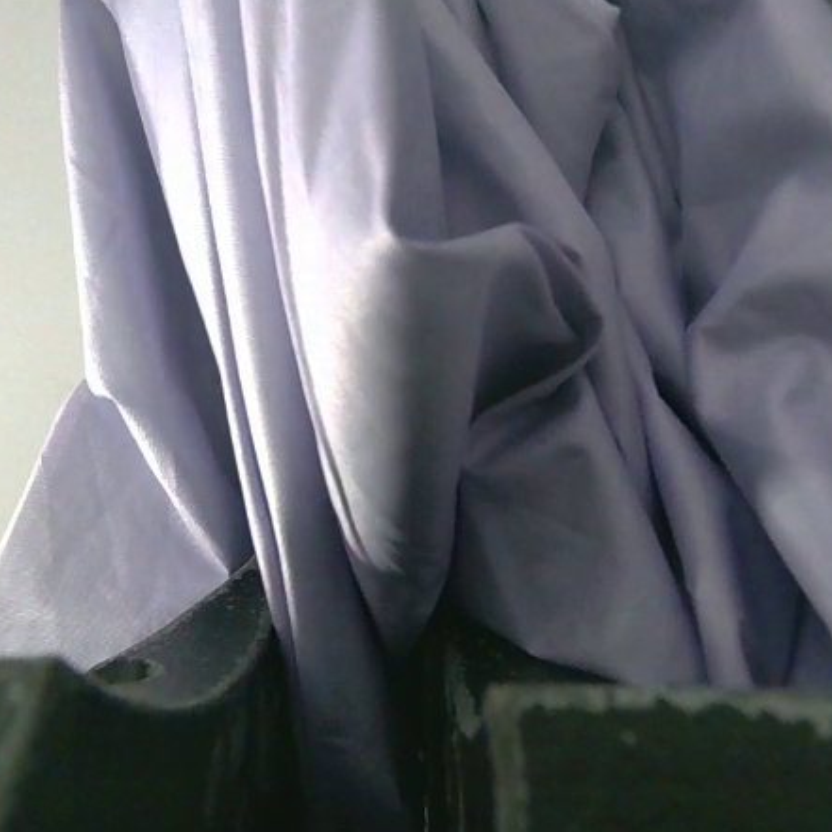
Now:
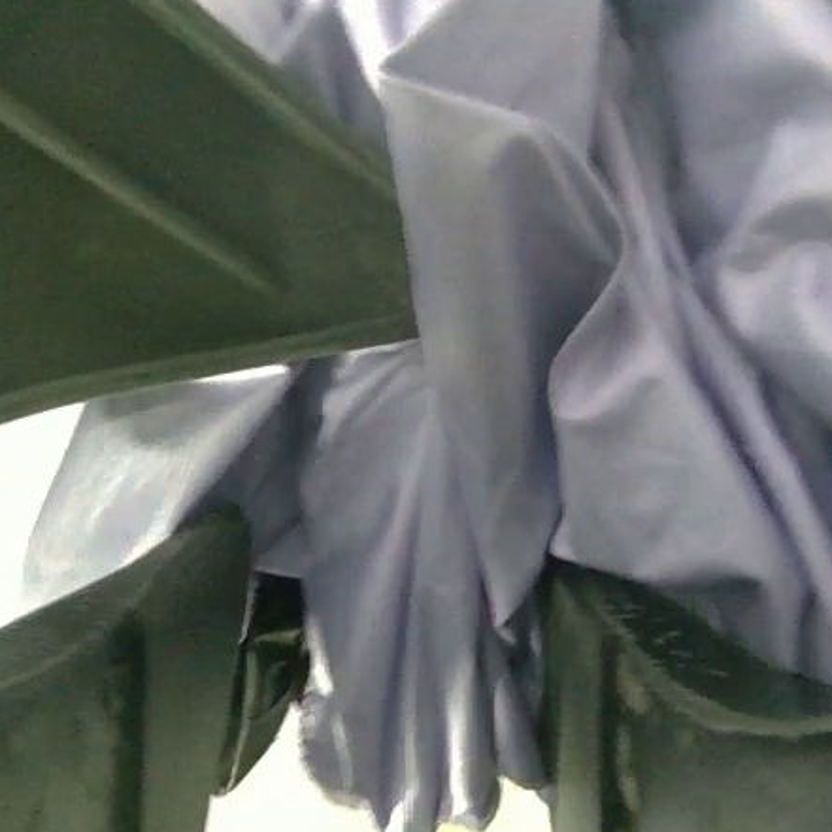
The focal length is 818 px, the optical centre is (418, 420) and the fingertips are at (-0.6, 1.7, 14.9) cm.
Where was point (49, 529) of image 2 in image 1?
[31, 558]
